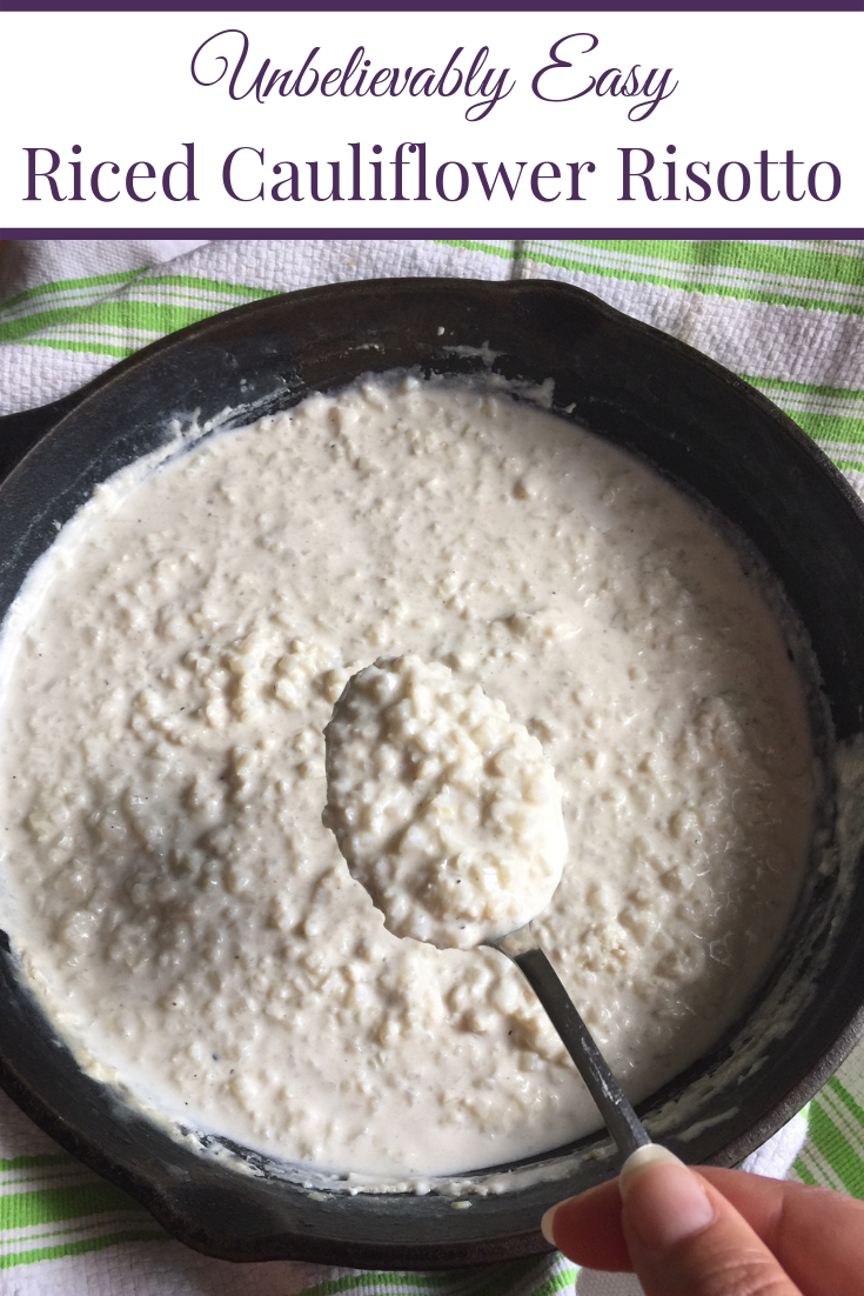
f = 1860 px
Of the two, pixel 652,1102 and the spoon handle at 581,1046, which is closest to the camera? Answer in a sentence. The spoon handle at 581,1046 is in front.
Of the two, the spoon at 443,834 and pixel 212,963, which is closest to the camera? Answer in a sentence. The spoon at 443,834 is in front.
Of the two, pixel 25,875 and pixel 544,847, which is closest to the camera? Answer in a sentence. Pixel 544,847 is in front.
